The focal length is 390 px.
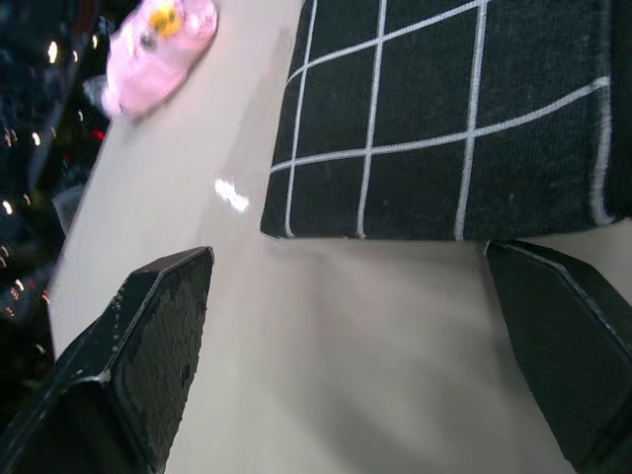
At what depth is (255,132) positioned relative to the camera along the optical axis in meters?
0.217

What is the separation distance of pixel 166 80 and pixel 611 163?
357 millimetres

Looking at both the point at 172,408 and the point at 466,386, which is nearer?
the point at 172,408

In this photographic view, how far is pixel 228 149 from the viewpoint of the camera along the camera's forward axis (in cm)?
23.7

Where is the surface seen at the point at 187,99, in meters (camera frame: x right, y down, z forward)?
(-0.107, -0.112, 0.318)

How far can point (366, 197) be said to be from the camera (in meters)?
0.119

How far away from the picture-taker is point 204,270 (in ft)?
0.316

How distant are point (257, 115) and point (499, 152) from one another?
16.0 centimetres

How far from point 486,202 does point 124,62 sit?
1.177 ft

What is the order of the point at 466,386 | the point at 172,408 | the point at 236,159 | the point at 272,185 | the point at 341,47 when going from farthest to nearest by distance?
the point at 236,159 → the point at 272,185 → the point at 341,47 → the point at 466,386 → the point at 172,408

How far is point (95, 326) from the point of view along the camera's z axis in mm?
62

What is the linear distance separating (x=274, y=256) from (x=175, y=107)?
230mm

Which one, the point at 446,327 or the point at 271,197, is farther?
the point at 271,197

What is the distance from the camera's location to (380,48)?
0.405 feet

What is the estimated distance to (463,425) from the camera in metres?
0.093

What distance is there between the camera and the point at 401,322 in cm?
11.4

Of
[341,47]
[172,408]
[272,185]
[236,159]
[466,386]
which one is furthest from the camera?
[236,159]

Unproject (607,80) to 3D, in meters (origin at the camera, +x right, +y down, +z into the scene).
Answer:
(0.053, -0.028, 0.071)

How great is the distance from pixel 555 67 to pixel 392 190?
4.7 centimetres

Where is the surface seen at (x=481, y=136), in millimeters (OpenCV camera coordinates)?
(38, -23, 90)

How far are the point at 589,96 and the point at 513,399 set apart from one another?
64 mm

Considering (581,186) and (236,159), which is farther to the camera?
(236,159)

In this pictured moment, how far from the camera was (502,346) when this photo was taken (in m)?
0.091
